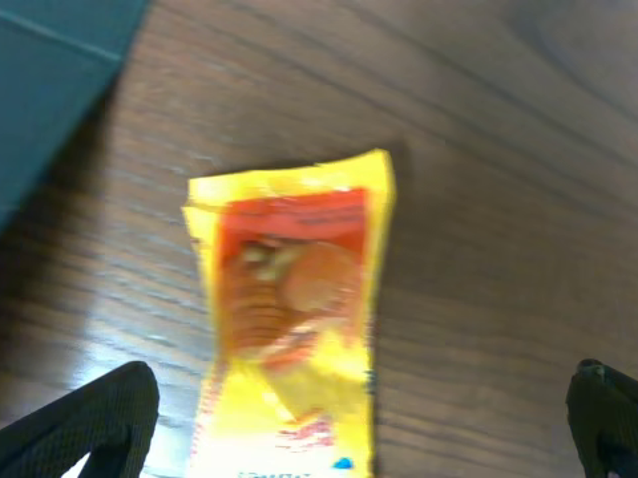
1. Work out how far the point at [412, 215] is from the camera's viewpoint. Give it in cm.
16.3
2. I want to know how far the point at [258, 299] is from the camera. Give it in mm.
126
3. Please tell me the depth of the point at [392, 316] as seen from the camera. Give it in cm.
16.1
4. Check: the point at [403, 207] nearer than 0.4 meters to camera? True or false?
True.
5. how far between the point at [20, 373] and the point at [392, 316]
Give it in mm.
125
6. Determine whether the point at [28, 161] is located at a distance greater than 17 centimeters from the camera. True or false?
False.
